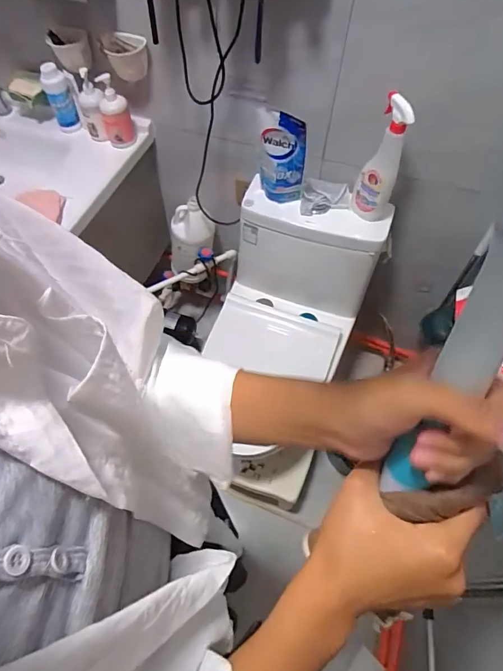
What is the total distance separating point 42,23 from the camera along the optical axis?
93.5 centimetres

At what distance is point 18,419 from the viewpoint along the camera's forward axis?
194 mm

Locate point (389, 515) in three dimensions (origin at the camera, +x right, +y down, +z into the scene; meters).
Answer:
(0.088, 0.117, 0.289)

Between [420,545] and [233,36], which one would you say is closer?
[420,545]

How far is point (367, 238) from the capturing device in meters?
1.084

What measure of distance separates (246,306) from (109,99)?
0.696m

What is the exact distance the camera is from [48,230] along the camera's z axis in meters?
0.302

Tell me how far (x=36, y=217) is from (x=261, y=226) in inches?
34.98

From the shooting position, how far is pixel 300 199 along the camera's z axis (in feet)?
3.591

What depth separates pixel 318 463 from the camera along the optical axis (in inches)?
56.20

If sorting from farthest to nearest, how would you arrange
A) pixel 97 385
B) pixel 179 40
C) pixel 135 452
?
pixel 179 40, pixel 135 452, pixel 97 385

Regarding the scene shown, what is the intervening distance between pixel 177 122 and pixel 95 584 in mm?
1213

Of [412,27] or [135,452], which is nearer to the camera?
[135,452]

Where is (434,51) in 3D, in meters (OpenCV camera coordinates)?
(0.349, -0.549, 0.810)

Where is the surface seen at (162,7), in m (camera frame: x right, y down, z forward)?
(-0.197, -0.723, 0.870)

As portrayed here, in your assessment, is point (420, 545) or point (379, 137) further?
point (379, 137)

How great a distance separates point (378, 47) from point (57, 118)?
88.0 centimetres

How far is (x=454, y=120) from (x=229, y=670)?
3.368ft

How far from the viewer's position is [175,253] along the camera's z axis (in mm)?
1405

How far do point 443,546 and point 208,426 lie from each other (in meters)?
0.172

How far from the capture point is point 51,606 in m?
0.201

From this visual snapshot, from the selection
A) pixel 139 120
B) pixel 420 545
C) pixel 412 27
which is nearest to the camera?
pixel 420 545

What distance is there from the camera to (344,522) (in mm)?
295
